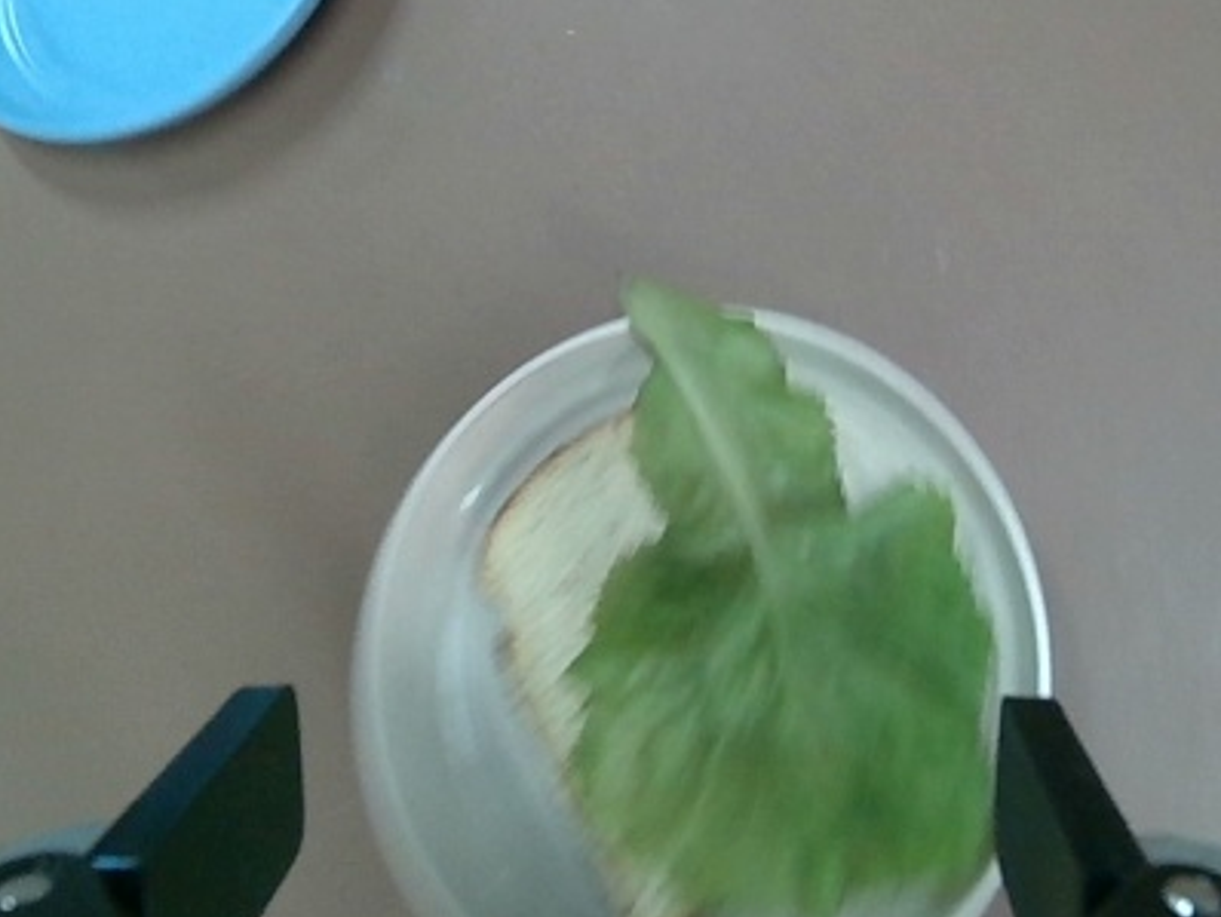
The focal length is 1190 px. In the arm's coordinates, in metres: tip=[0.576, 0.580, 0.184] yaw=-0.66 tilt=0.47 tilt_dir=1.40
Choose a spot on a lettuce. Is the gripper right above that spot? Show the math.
Lettuce: pixel (780, 676)
Spot straight below the gripper: (801, 697)
Offset right in the picture ≈ -0.004 m
Offset up in the picture ≈ 0.005 m
Picture right, in the arm's axes = (cos(yaw), sin(yaw)) = (cos(-0.66), sin(-0.66)) = (0.790, -0.613)
Picture up, in the arm's axes = (-sin(yaw), cos(yaw)) = (0.613, 0.790)
Move = offset right · picture right + offset up · picture up = -0.004 · (0.790, -0.613) + 0.005 · (0.613, 0.790) = (0.000, 0.006) m
Goal = tip + move = (0.576, 0.580) + (0.000, 0.006) = (0.576, 0.586) m
Length of the move = √(0.000² + 0.006²) = 0.006 m
Lined up (within 0.02 m)? 0.006 < 0.02, so yes
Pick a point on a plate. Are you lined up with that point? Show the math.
Plate: pixel (409, 688)
Spot straight below the gripper: (801, 697)
Offset right in the picture ≈ -0.130 m
Offset up in the picture ≈ 0.001 m
Picture right, in the arm's axes = (cos(yaw), sin(yaw)) = (cos(-0.66), sin(-0.66)) = (0.790, -0.613)
Picture up, in the arm's axes = (-sin(yaw), cos(yaw)) = (0.613, 0.790)
Move = offset right · picture right + offset up · picture up = -0.130 · (0.790, -0.613) + 0.001 · (0.613, 0.790) = (-0.102, 0.080) m
Goal = tip + move = (0.576, 0.580) + (-0.102, 0.080) = (0.474, 0.660) m
Length of the move = √((-0.102)² + 0.080²) = 0.130 m
Lined up (within 0.02 m)? 0.130 ≥ 0.02, so no
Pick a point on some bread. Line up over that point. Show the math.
Bread: pixel (544, 562)
Spot straight below the gripper: (801, 697)
Offset right in the picture ≈ -0.089 m
Offset up in the picture ≈ 0.037 m
Picture right, in the arm's axes = (cos(yaw), sin(yaw)) = (cos(-0.66), sin(-0.66)) = (0.790, -0.613)
Picture up, in the arm's axes = (-sin(yaw), cos(yaw)) = (0.613, 0.790)
Move = offset right · picture right + offset up · picture up = -0.089 · (0.790, -0.613) + 0.037 · (0.613, 0.790) = (-0.048, 0.084) m
Goal = tip + move = (0.576, 0.580) + (-0.048, 0.084) = (0.528, 0.664) m
Length of the move = √((-0.048)² + 0.084²) = 0.097 m
Already lined up (within 0.02 m)? 0.097 ≥ 0.02, so no
